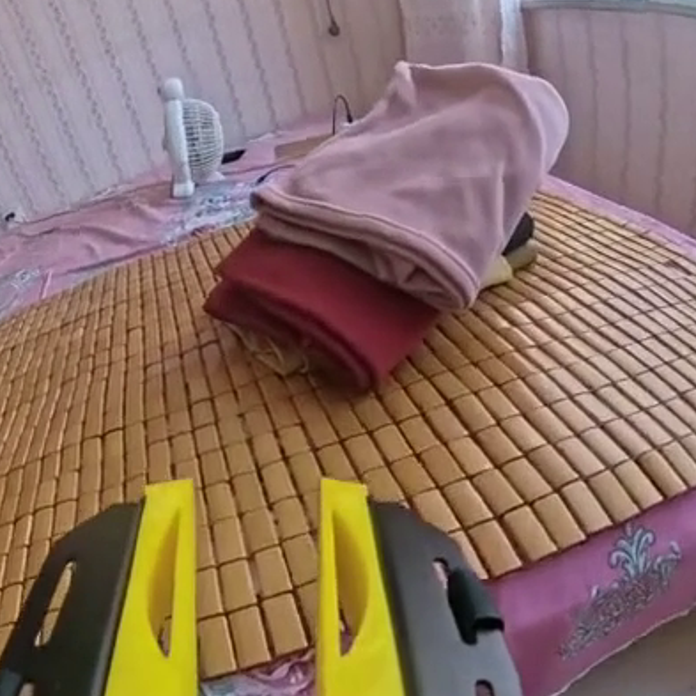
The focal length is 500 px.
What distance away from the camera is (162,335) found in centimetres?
69.4

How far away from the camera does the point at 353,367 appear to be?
483 millimetres

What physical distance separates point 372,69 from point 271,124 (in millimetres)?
534

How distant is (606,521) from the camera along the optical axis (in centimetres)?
33.6

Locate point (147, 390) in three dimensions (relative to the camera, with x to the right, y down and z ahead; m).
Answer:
(-0.241, 0.045, 0.570)

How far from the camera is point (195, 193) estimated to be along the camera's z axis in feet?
4.597

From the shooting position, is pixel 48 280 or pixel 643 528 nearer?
pixel 643 528

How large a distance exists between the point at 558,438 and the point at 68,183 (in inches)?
87.29

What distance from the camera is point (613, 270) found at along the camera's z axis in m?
0.659

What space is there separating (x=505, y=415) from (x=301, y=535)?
21.1 cm

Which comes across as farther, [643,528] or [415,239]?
[415,239]

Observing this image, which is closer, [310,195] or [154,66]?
[310,195]

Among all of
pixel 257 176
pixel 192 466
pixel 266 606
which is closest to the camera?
pixel 266 606

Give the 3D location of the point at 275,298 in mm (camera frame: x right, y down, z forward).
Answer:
(-75, -53, 525)

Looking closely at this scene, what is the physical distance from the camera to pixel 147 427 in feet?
1.662

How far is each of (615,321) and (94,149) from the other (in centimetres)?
210.6

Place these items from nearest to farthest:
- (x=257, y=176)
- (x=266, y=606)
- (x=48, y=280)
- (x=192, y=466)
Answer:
(x=266, y=606)
(x=192, y=466)
(x=48, y=280)
(x=257, y=176)

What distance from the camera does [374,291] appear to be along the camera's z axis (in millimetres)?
514

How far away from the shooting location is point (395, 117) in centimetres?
60.2

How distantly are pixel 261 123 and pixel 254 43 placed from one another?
0.357m

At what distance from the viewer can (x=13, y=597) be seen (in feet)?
1.078

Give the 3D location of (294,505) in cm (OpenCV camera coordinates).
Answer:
(-4.2, 12.8, 39.1)

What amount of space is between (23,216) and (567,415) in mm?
2301
